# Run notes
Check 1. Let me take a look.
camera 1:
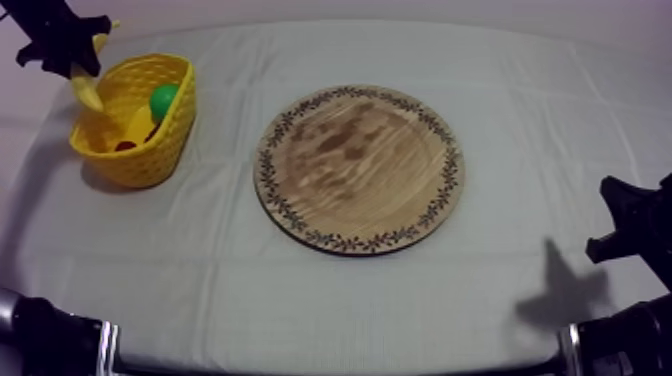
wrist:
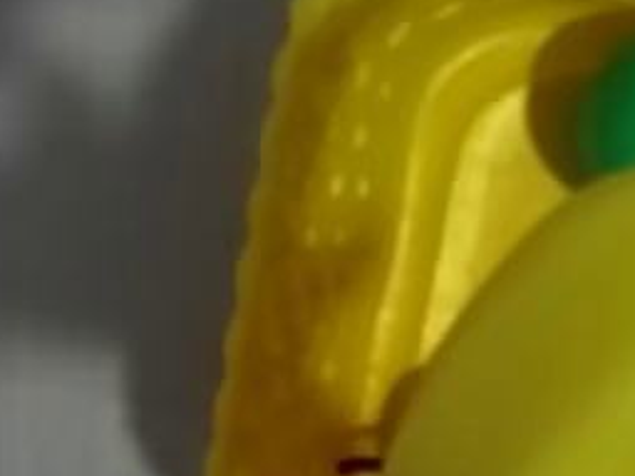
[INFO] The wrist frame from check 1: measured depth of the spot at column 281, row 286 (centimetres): 24.5
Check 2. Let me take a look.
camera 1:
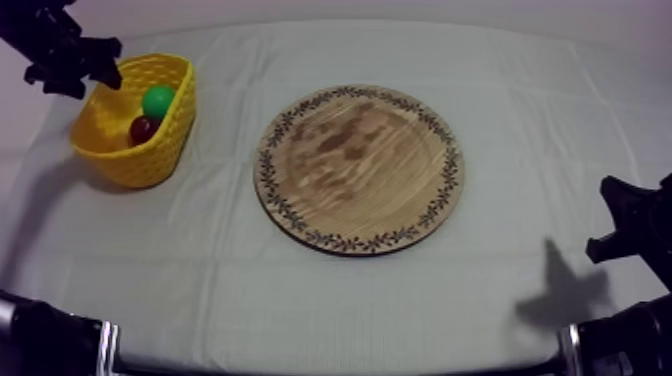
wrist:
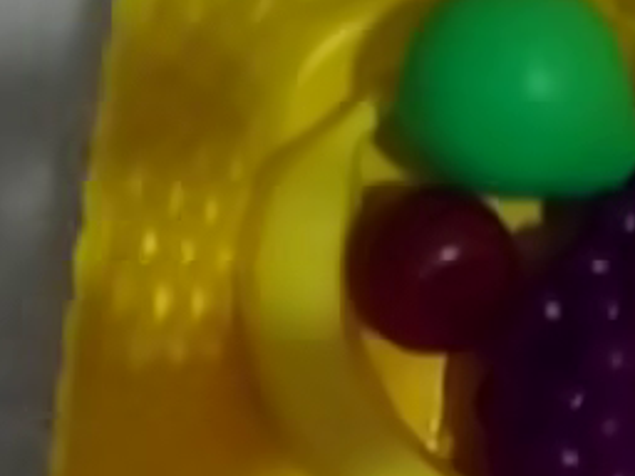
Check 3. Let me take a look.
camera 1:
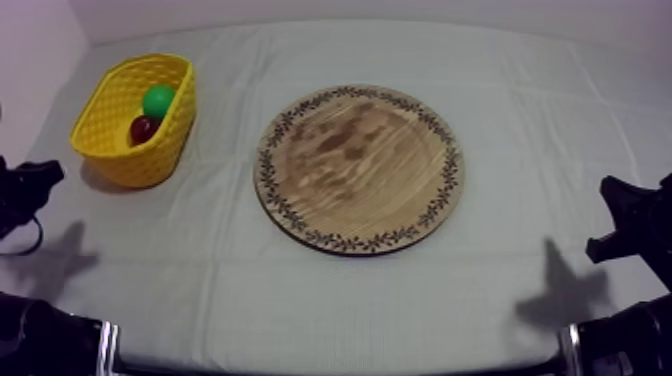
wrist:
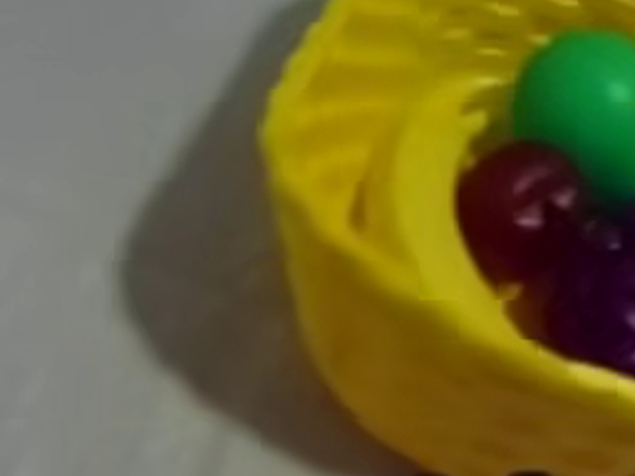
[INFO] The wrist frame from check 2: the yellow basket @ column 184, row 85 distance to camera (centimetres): 26.3
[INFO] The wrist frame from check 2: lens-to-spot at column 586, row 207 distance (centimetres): 29.0
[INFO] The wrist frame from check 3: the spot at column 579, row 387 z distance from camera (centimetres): 21.3
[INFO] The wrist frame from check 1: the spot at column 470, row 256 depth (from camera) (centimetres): 31.2
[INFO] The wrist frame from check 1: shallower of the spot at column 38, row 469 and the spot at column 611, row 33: spot at column 611, row 33
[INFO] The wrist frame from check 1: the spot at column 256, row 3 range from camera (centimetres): 31.6
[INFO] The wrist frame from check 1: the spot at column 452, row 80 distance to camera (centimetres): 30.5
